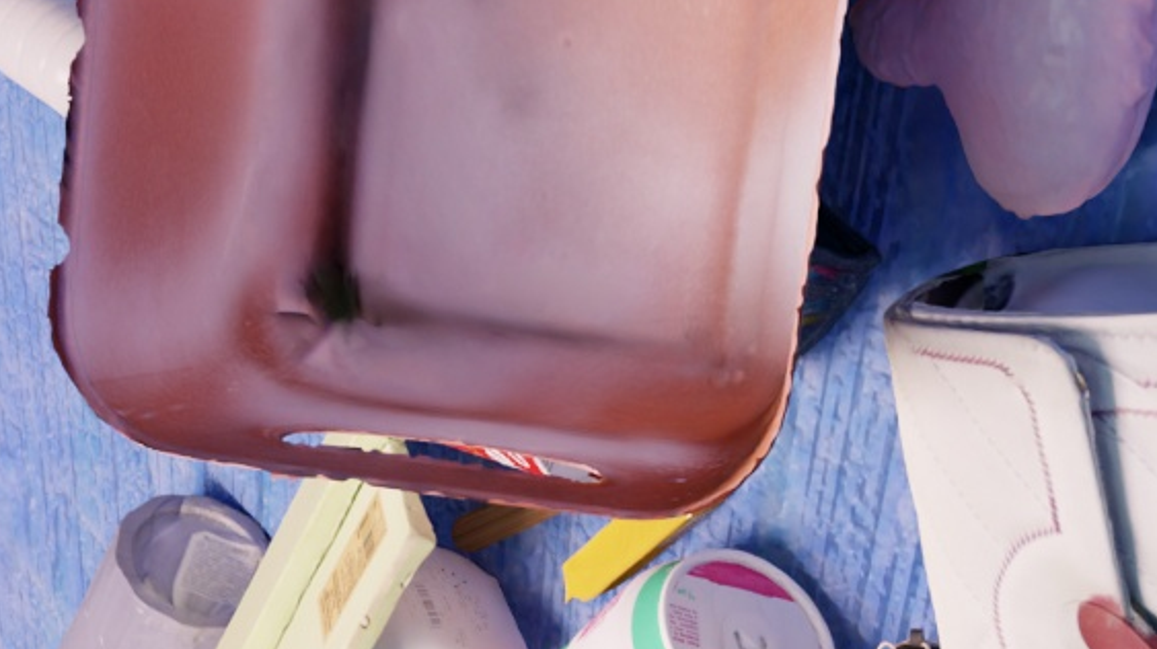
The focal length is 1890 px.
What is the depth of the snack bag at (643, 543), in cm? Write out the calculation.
Edge pixels: (584, 602), (701, 510)
Actual size ~ 5.7 cm
Apparent size = sqrt((701 - 584)**2 + (602 - 510)**2) = 149 px
Depth = focal length * actual size / apparent size = 1890 * 5.7 / 149 = 72.3 cm
